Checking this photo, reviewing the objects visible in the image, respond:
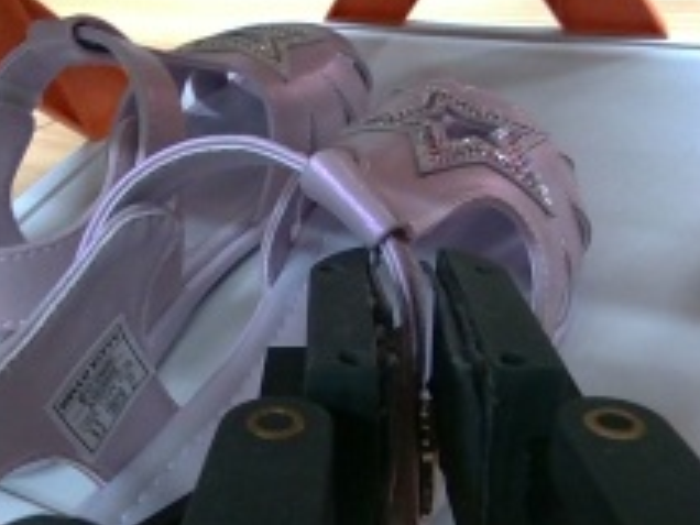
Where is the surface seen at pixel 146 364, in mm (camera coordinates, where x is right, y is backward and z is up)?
(-43, -150, -22)

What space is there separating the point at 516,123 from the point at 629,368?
0.061 meters

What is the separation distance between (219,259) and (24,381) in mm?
88

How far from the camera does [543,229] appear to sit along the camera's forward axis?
5.70 inches

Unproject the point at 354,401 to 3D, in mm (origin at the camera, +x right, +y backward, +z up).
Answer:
(1, -77, -15)

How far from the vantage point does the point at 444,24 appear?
309 mm

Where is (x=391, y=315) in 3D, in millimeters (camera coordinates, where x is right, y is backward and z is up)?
(5, -95, -7)

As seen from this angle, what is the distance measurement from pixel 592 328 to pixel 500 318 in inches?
3.77

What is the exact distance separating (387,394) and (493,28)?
248 millimetres

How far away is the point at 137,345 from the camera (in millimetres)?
147

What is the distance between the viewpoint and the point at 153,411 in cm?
15.3

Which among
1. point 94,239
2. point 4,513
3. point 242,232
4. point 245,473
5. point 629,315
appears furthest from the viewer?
point 242,232

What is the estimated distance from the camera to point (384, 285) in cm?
10.0

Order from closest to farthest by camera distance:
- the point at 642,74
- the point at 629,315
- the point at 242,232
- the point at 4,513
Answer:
1. the point at 4,513
2. the point at 629,315
3. the point at 242,232
4. the point at 642,74

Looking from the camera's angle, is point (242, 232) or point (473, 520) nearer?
point (473, 520)

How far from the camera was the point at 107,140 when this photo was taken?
27.1 cm

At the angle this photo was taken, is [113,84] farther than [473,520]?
Yes

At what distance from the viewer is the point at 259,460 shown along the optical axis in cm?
6.5

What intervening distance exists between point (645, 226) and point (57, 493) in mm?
162

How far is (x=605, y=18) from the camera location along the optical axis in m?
0.279

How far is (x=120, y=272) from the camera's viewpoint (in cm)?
13.4

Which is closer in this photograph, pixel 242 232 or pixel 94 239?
pixel 94 239

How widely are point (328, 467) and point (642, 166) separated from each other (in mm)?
185
